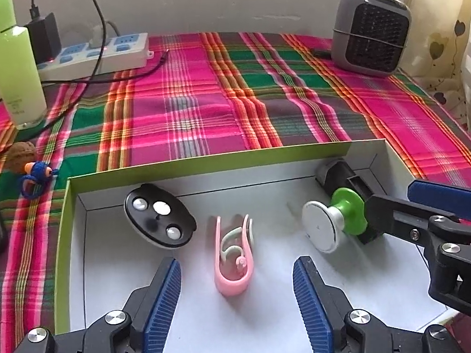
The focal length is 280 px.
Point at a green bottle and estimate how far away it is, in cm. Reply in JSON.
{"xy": [28, 97], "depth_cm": 21.4}
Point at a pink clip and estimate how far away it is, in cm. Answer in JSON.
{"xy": [227, 285], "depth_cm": 14.0}
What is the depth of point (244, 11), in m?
0.461
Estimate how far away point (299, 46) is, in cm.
40.8
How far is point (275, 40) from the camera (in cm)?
41.3
